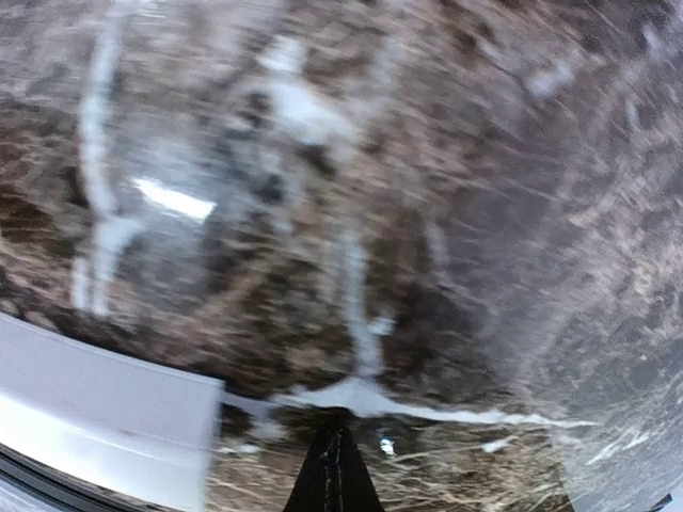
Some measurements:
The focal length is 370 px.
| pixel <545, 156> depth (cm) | 6.0 |
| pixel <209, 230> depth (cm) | 6.5 |
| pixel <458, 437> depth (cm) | 9.7 |
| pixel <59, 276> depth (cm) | 6.7 |
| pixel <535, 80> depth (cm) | 5.4 |
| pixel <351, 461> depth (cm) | 7.4 |
